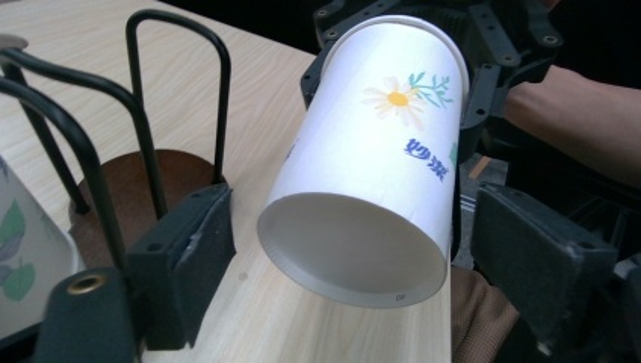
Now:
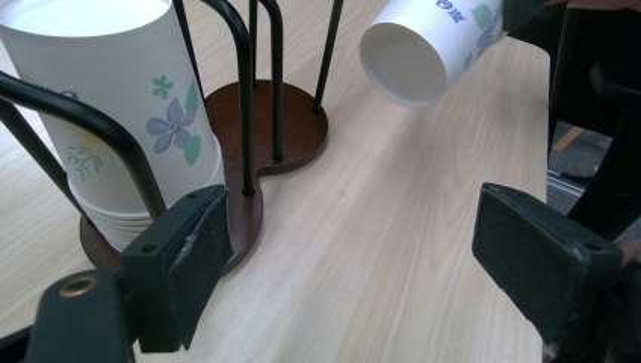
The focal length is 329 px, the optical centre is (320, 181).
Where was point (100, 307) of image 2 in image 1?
on the gripper
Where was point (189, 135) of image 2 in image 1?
[11, 268]
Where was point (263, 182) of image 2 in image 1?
hidden
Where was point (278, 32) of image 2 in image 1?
[143, 127]
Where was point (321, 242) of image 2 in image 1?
[217, 341]
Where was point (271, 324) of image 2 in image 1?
out of view
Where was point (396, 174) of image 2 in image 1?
hidden
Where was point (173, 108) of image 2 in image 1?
out of view
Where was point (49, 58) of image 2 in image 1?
out of view
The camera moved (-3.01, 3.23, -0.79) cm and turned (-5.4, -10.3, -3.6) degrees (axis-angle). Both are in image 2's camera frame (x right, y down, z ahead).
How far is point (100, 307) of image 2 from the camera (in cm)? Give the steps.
Same point in image 1: it moves with the camera, so can't triangulate
Depth: about 5.5 cm
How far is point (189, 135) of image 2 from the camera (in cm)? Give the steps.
Same point in image 1: (11, 268)
Lens distortion: small
Without the rotation = (11, 268) rotated by (5.4, 10.3, 3.6) degrees = (108, 211)
Disparity in x = 108 - 189 = -81 px
Pixels from centre = 108 - 320 = -212 px
Depth = (focal length * move right - pixels from centre * move ahead) / disparity = (329 * (-3.01) - (-212) * (-0.79)) / (-81) = (-990.29 - 167.48) / (-81) = -1157.77 / (-81) = 14.3 cm
